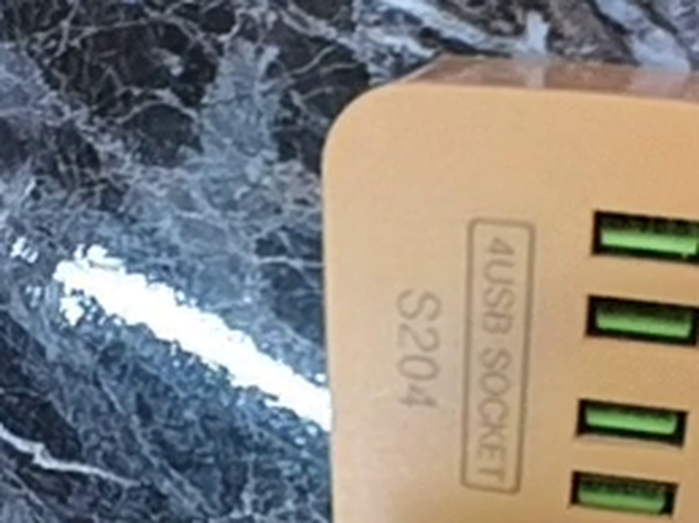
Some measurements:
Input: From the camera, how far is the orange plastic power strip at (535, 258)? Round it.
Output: 10 centimeters
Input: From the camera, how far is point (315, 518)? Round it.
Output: 15 centimeters
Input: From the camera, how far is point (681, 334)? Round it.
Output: 10 centimeters
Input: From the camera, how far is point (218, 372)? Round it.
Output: 15 centimeters
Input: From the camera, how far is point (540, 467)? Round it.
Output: 11 centimeters
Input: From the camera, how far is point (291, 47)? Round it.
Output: 13 centimeters
